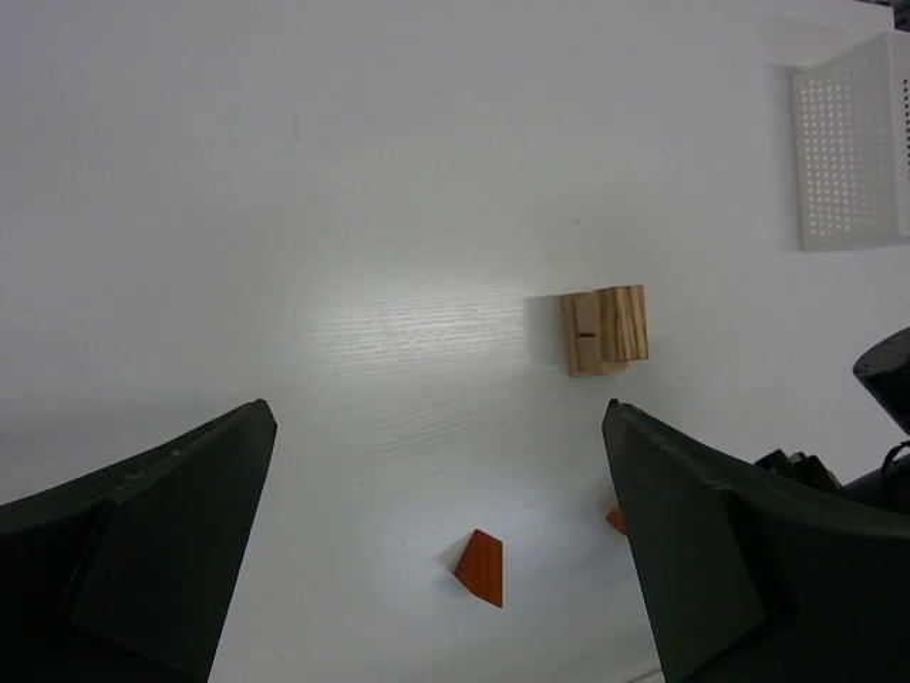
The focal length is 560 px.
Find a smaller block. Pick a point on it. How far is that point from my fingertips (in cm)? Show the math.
Where the fingertips would meet: pixel (435, 411), depth: about 14.9 cm
Smaller block: pixel (482, 568), depth: about 44.5 cm
Forward = object depth - fingertip depth = 44.5 - 14.9 = 29.6 cm
Right of the fingertips: about 2.5 cm
Down from the fingertips: about 16.3 cm
Straight-line distance = sqrt(forward^2 + right^2 + down^2) = sqrt(29.6^2 + 2.5^2 + 16.3^2) = 33.9 cm
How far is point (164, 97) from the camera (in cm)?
38.0
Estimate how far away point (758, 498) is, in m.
0.078
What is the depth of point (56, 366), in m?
0.354
